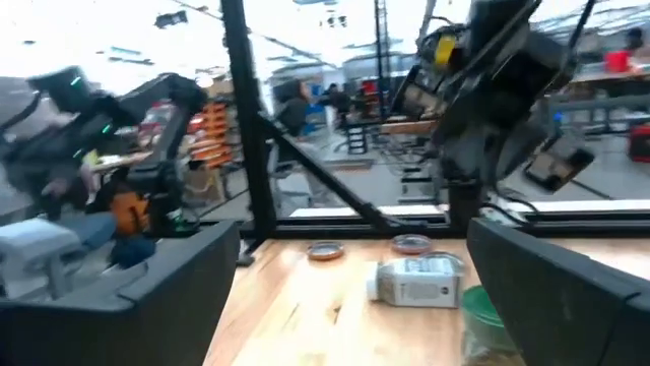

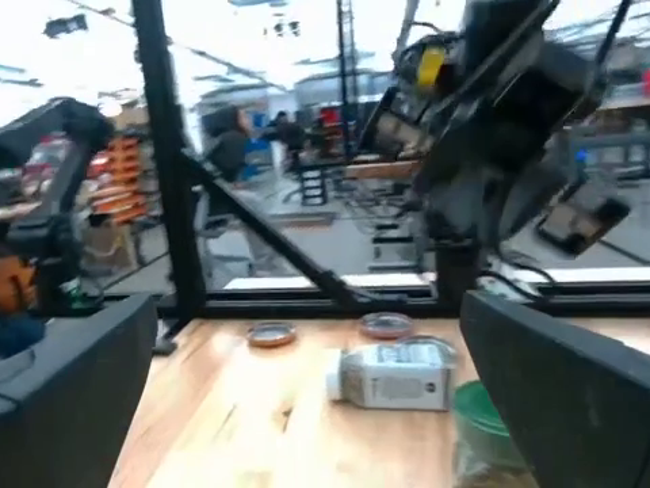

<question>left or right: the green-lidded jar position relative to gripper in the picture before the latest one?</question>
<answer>right</answer>
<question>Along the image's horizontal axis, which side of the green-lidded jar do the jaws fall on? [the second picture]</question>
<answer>left</answer>
